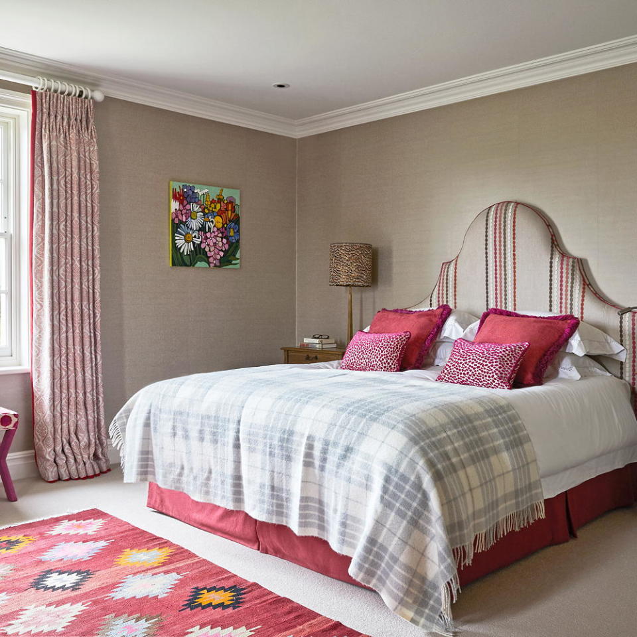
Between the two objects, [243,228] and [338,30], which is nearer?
[338,30]

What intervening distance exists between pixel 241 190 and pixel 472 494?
3.49m

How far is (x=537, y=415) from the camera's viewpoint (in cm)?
301

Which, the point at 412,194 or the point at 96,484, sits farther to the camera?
the point at 412,194

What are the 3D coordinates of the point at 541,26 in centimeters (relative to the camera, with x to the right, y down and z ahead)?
(118, -155, 354)

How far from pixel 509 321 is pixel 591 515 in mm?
1109

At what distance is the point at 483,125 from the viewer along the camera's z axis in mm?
4516

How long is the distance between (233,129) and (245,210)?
630 millimetres

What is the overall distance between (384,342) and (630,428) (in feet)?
4.66

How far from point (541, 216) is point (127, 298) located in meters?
2.82

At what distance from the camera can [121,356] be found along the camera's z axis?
4660mm

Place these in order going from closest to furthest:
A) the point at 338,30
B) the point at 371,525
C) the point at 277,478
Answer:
the point at 371,525 < the point at 277,478 < the point at 338,30

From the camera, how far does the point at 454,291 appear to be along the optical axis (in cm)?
459

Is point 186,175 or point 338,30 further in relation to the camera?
point 186,175

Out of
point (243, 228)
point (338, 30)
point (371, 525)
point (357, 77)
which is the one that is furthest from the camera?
point (243, 228)

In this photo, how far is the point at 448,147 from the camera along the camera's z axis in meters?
4.71

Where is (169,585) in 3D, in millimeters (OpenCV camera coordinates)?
(-589, 1057, 2652)

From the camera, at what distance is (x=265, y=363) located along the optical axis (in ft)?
18.3

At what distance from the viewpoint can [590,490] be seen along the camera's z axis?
11.0 feet

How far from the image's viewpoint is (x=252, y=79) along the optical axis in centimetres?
449

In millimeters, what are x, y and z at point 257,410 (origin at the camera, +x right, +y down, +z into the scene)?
(-270, 409, 2980)

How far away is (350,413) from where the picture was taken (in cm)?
271

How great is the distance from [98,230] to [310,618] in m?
2.98
